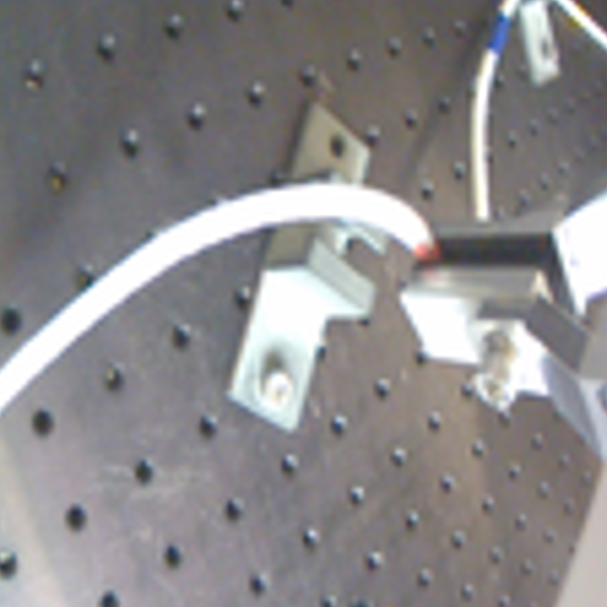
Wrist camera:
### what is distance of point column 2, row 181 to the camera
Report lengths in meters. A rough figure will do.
About 0.15 m

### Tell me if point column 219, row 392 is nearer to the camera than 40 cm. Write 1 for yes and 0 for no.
1

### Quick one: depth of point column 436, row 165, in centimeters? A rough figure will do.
About 25 cm

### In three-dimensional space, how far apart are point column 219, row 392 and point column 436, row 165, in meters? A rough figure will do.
About 0.13 m

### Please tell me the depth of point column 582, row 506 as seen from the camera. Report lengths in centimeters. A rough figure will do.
About 33 cm

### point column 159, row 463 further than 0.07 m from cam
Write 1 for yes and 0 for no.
1

